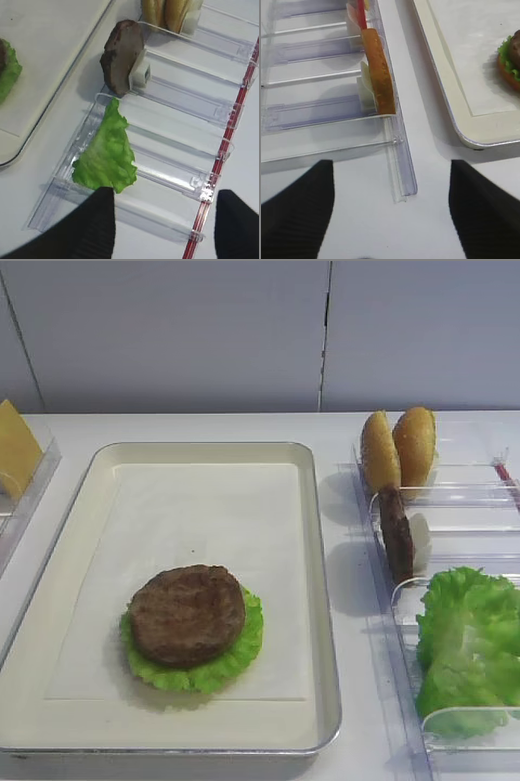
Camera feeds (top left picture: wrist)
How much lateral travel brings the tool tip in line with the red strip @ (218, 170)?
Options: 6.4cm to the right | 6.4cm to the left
6.4cm to the right
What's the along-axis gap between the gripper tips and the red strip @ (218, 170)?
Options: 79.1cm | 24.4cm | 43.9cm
24.4cm
